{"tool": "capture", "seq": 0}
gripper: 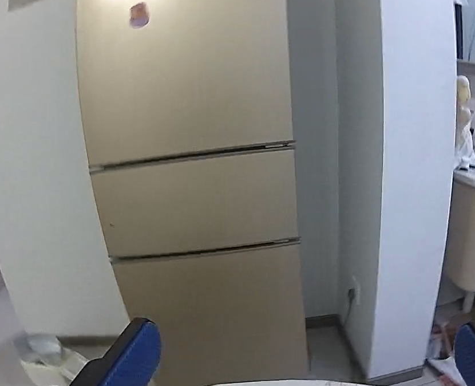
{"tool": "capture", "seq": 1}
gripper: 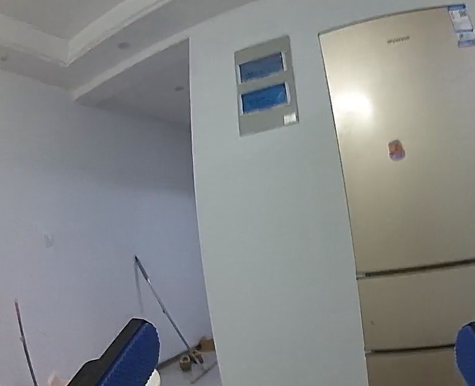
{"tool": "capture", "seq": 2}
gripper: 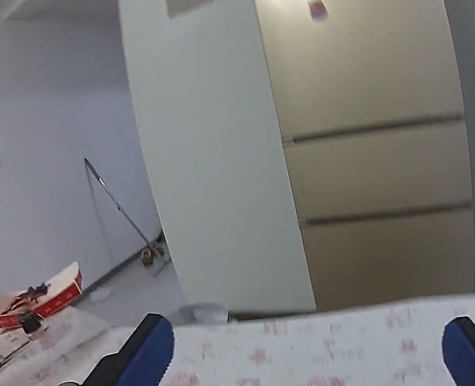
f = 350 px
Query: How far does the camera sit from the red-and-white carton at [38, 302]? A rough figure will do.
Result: The red-and-white carton at [38, 302] sits 58 centimetres from the camera.
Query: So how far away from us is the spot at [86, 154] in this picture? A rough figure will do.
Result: The z-distance from the camera to the spot at [86, 154] is 291 centimetres.
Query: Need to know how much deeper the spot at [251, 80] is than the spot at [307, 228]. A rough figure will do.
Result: Along the optical axis, the spot at [251, 80] is offset behind the spot at [307, 228] by 48 centimetres.
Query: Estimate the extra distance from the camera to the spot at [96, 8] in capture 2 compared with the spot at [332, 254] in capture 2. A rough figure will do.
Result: Relative to the camera, the spot at [96, 8] in capture 2 is deeper than the spot at [332, 254] in capture 2 by 171 centimetres.
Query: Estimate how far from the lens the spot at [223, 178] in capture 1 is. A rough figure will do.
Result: Along the camera's viewing axis, the spot at [223, 178] in capture 1 is 183 centimetres out.
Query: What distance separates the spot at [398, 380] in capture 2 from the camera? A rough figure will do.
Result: The spot at [398, 380] in capture 2 lies at roughly 32 centimetres from the camera.
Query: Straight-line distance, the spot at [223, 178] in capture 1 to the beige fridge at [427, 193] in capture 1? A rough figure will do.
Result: The 3D distance between the spot at [223, 178] in capture 1 and the beige fridge at [427, 193] in capture 1 comes to 113 centimetres.
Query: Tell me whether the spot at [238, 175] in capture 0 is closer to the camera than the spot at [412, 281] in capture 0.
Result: Yes.
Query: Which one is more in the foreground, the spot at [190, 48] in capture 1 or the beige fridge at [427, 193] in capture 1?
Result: Of the spot at [190, 48] in capture 1 and the beige fridge at [427, 193] in capture 1, the one in front from the camera's view is the beige fridge at [427, 193] in capture 1.
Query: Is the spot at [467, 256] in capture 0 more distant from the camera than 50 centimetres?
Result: Yes.
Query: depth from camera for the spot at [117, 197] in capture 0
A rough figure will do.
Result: In camera coordinates, the spot at [117, 197] in capture 0 has a depth of 85 centimetres.
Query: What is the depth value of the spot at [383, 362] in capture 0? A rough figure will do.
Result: The z-distance from the camera to the spot at [383, 362] in capture 0 is 110 centimetres.
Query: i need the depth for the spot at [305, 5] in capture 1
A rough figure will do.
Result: The estimated depth of the spot at [305, 5] in capture 1 from the camera is 169 centimetres.
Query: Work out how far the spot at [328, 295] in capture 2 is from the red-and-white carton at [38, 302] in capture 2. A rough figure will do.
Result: As the crow flies, the spot at [328, 295] in capture 2 to the red-and-white carton at [38, 302] in capture 2 is 83 centimetres.
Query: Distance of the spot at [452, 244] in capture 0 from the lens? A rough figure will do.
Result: The estimated depth of the spot at [452, 244] in capture 0 from the camera is 104 centimetres.
